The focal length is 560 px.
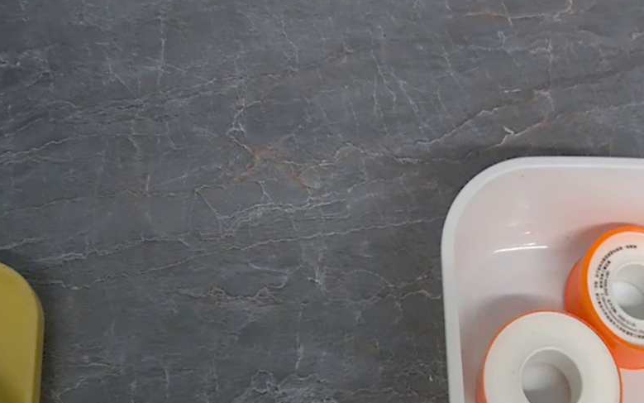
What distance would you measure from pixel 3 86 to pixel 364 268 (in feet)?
0.742

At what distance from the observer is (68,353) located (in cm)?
30.6

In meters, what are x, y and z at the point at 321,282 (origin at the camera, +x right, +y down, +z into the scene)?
(0.001, 0.042, 0.310)

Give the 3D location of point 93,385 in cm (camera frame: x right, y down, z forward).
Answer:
(-10.5, 8.5, 29.7)

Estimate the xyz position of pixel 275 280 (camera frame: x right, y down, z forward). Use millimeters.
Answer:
(-22, 41, 314)

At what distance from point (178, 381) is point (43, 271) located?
89 mm

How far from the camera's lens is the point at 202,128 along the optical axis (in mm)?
364

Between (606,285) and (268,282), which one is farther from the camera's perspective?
(268,282)

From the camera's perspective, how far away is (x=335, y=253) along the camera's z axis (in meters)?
0.318

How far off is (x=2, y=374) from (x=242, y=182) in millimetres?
140

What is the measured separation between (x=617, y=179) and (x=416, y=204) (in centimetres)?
11.6

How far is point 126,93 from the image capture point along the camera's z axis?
0.380 meters

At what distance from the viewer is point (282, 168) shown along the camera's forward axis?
347mm

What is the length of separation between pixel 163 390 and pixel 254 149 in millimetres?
135

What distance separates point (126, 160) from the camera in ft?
1.174

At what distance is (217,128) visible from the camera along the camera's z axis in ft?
1.192

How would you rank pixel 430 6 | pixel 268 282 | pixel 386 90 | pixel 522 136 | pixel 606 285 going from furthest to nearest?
pixel 430 6 > pixel 386 90 > pixel 522 136 > pixel 268 282 > pixel 606 285

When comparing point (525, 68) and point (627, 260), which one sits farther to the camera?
point (525, 68)

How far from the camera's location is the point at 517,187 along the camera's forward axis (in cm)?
26.5

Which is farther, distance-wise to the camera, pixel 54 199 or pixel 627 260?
pixel 54 199

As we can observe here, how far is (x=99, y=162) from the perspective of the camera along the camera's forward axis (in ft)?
1.175

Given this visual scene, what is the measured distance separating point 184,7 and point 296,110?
0.326 feet

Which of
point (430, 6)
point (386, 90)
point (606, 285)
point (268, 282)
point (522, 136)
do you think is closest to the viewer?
point (606, 285)
